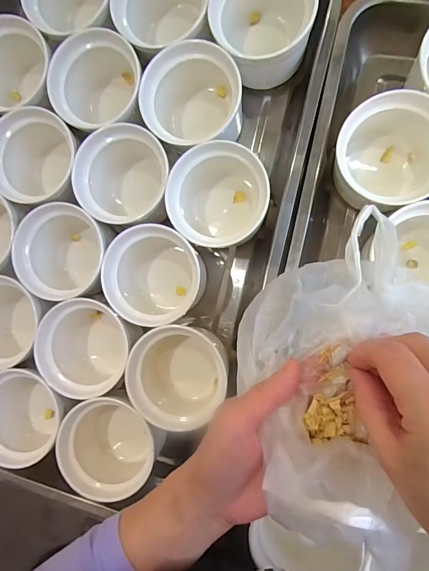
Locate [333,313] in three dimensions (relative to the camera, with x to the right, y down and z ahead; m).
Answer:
(0.078, 0.018, 0.242)

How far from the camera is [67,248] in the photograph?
0.44 m

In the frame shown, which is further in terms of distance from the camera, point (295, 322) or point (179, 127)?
point (179, 127)

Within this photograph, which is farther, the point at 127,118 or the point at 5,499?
the point at 5,499

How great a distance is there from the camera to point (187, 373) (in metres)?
0.41

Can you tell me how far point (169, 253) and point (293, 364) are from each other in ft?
0.76

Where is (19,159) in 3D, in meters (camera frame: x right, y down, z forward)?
(-0.216, -0.139, 0.409)

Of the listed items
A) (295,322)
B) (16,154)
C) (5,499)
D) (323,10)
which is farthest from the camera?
(5,499)

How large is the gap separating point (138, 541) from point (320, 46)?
1.452 feet

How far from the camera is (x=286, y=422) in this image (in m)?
0.24

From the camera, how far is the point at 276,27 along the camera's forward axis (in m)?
0.40

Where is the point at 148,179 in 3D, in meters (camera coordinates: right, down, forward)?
(-0.076, -0.121, 0.426)

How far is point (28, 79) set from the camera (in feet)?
1.46

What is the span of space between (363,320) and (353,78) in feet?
0.89

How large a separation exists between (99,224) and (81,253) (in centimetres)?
8.6

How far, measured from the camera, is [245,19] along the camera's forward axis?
0.40m

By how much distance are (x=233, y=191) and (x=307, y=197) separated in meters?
0.09

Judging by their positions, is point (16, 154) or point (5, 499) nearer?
point (16, 154)

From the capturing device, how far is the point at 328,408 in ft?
0.79

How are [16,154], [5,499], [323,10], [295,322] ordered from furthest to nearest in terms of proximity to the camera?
[5,499] → [16,154] → [323,10] → [295,322]

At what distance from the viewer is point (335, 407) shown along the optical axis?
0.24 meters

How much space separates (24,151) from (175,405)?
0.33m

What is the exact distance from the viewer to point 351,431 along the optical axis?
0.24m
